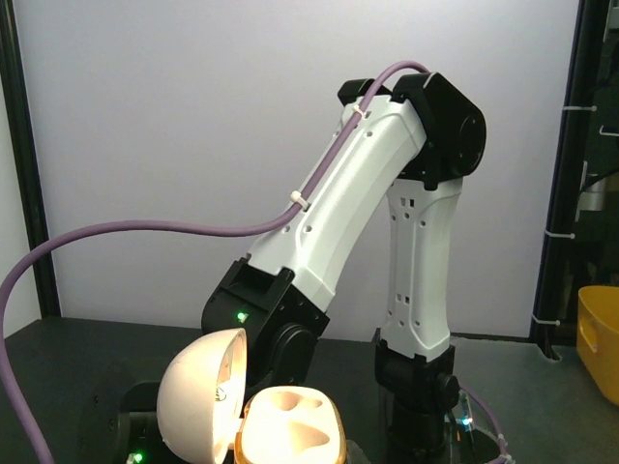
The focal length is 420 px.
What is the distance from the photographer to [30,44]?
2.585 ft

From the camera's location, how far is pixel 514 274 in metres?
0.783

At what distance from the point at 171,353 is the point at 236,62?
539 millimetres

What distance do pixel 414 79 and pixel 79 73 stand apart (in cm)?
72.1

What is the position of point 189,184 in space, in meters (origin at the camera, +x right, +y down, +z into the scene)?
(-0.239, -0.095, 0.823)

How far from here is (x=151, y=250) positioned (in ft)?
2.845

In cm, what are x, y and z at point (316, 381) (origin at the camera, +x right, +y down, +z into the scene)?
(1.1, 23.9, 67.1)

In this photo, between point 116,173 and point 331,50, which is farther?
point 116,173

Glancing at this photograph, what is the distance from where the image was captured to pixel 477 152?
400 mm

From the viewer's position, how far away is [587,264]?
0.738 m

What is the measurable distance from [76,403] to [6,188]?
0.473 metres

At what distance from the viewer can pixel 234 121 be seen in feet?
2.566

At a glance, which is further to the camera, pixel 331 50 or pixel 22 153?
pixel 22 153

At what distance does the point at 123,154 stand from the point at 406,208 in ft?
2.078

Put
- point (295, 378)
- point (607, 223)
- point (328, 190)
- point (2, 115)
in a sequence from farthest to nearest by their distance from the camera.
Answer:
1. point (2, 115)
2. point (607, 223)
3. point (328, 190)
4. point (295, 378)

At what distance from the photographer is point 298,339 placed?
275 millimetres

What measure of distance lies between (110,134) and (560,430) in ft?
2.930

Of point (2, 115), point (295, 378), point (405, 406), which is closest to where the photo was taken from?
point (295, 378)

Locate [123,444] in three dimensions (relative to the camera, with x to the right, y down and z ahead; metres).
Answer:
(-0.100, 0.114, 0.219)

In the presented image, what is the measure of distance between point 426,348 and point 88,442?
32.6 centimetres

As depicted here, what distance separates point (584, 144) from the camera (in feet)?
2.249

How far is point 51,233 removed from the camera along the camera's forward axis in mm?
883

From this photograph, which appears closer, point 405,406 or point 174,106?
point 405,406
